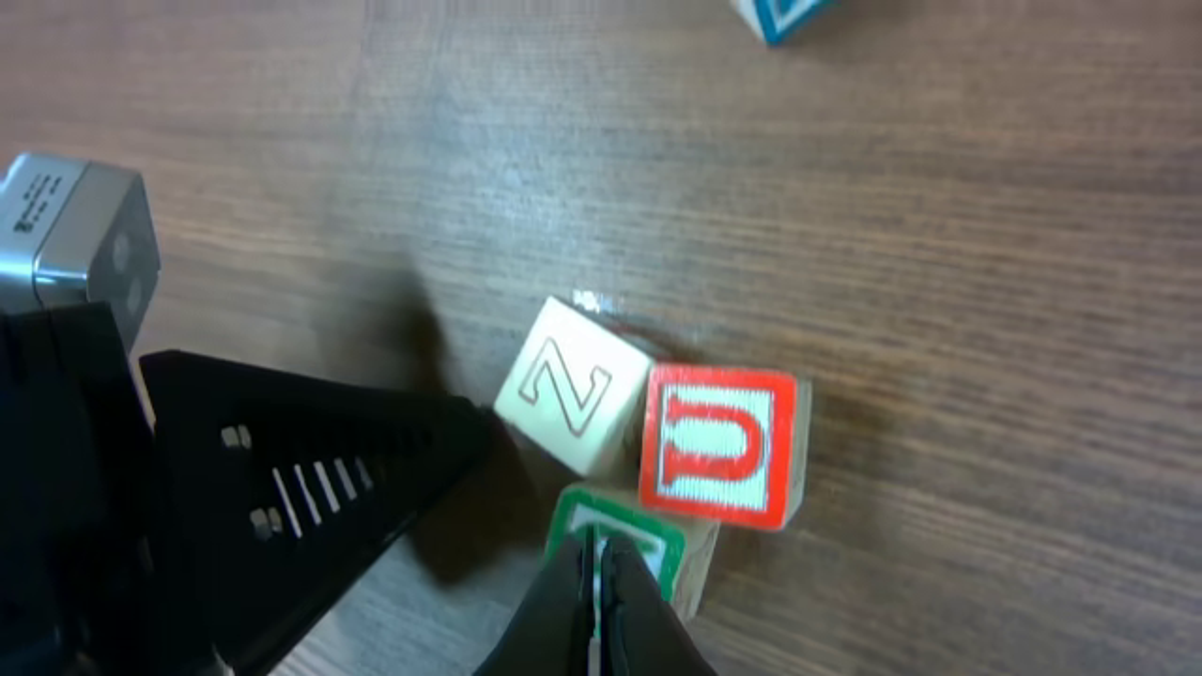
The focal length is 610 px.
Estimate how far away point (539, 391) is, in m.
0.137
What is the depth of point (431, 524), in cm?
18.4
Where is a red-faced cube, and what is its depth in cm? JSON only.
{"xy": [727, 414], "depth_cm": 11.8}
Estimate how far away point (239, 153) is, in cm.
23.5
